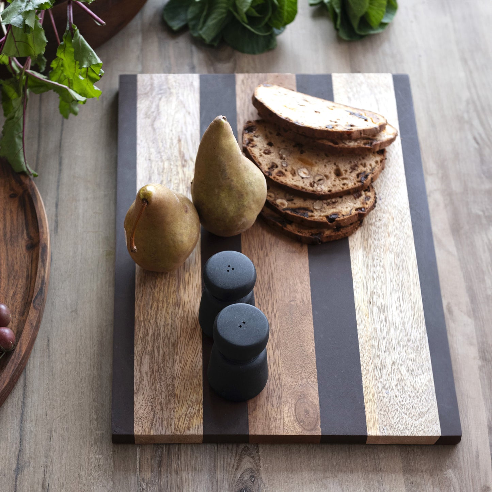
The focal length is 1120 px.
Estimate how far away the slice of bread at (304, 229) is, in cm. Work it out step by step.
Opposite edges: (260, 213), (358, 228)
Physical size ≈ 9.2 cm
Size in the image = √((358 − 260)² + (228 − 213)²) = 99 px
Distance from the camera = focal length × physical size / size in the image = 1120 × 9.2 / 99 = 104.1 cm
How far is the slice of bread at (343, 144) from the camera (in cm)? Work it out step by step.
Opposite edges: (282, 135), (397, 133)
Physical size ≈ 10.8 cm
Size in the image = √((397 − 282)² + (135 − 133)²) = 115 px
Distance from the camera = focal length × physical size / size in the image = 1120 × 10.8 / 115 = 105.2 cm
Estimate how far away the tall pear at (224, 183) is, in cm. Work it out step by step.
Opposite edges: (223, 115), (223, 236)
Physical size ≈ 10.5 cm
Size in the image = 236 − 115 = 121 px
Distance from the camera = focal length × physical size / size in the image = 1120 × 10.5 / 121 = 97.2 cm
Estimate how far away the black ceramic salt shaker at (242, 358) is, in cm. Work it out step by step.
Opposite edges: (240, 303), (236, 401)
Physical size ≈ 7.9 cm
Size in the image = √((240 − 236)² + (401 − 303)²) = 98 px
Distance from the camera = focal length × physical size / size in the image = 1120 × 7.9 / 98 = 90.3 cm
